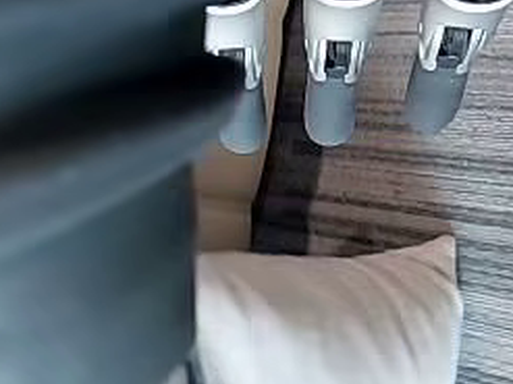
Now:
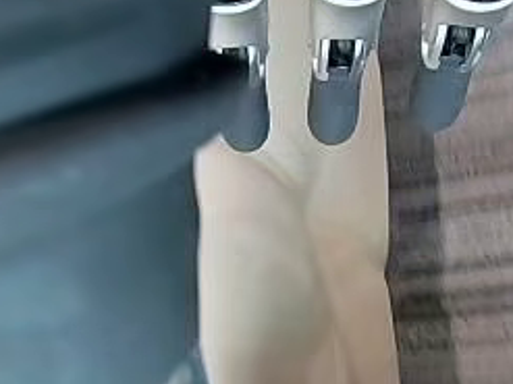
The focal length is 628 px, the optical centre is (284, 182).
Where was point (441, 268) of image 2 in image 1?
[313, 191]
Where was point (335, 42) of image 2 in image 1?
on the gripper
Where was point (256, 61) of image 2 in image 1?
on the gripper
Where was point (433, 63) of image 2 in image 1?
on the gripper
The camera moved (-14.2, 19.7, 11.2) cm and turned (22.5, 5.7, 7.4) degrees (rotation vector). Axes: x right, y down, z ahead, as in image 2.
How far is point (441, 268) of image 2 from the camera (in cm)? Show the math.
Match in image 1: (313, 191)
Lens distortion: small
With the camera's turn undone = (313, 191) rotated by (-22.5, -5.7, -7.4) degrees = (268, 452)
Parallax in y = 452 − 268 = 184 px
Pixels from centre = 452 − 182 = 270 px
Depth = (focal length × move down − pixels from centre × move ahead) / parallax = (628 × 19.7 − 270 × 11.2) / 184 = (12371.6 − 3024) / 184 = 9347.6 / 184 = 50.8 cm
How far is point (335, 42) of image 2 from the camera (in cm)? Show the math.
Match in image 1: it moves with the camera, so can't triangulate
Depth ≈ 15.9 cm
